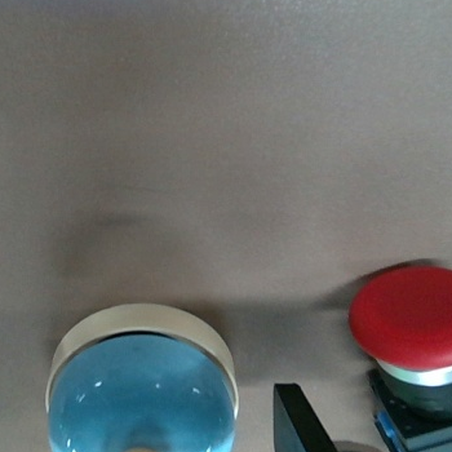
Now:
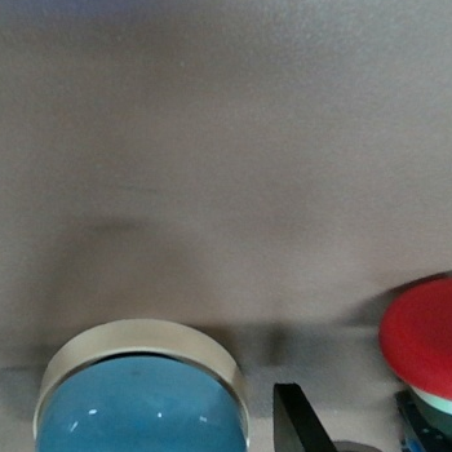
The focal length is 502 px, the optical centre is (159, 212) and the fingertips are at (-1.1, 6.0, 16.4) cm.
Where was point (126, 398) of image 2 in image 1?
[128, 371]
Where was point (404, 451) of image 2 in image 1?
[377, 424]
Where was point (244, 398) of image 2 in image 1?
[232, 371]
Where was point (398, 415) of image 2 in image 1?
[370, 391]
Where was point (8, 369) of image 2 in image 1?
[23, 349]
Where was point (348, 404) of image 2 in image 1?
[325, 381]
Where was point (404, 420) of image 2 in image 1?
[375, 395]
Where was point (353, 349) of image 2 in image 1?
[327, 329]
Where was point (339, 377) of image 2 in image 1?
[316, 356]
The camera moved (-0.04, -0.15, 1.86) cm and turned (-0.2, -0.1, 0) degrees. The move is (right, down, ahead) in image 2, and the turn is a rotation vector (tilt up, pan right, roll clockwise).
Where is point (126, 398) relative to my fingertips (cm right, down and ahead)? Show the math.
Same point in image 1: (128, 371)
Lens distortion: small
Without the rotation = (128, 371) rotated by (0.2, 0.1, 0) degrees = (129, 369)
Parallax in y = 369 - 398 = -29 px
Pixels from centre = 369 - 212 = 157 px
Depth = (focal length · move down - pixels from centre · move ahead) / parallax = (502 · (-0.15) - 157 · 1.86) / (-29) = (-75.3 - 292.02) / (-29) = -367.32 / (-29) = 12.7 cm
Right of the camera = (x - centre x) · depth / focal length = (126 - 159) · 12.7 / 502 = -0.8 cm
Down from the camera = (y - centre y) · depth / focal length = (398 - 212) · 12.7 / 502 = 4.7 cm
Offset = (right, down, depth) - fingertips = (-0.8, 4.7, 12.7) - (-1.1, 6.0, 16.4) = (0.3, -1.3, -3.7) cm
Between the fingers? maybe
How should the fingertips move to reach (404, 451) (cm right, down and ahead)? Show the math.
Same point in image 1: (377, 424)
Lens distortion: small
Without the rotation = (377, 424) rotated by (0.2, 0.1, 0) degrees = (378, 422)
Parallax in y = 422 - 451 = -29 px
Pixels from centre = 422 - 212 = 210 px
Depth = (focal length · move down - pixels from centre · move ahead) / parallax = (502 · (-0.15) - 210 · 1.86) / (-29) = (-75.3 - 390.6) / (-29) = -465.9 / (-29) = 16.1 cm
Right of the camera ≈ 8.0 cm
Down from the camera ≈ 7.8 cm
Offset = (right, down, depth) - fingertips = (8.0, 7.8, 16.1) - (-1.1, 6.0, 16.4) = (9.1, 1.8, -0.3) cm
Between the fingers? no
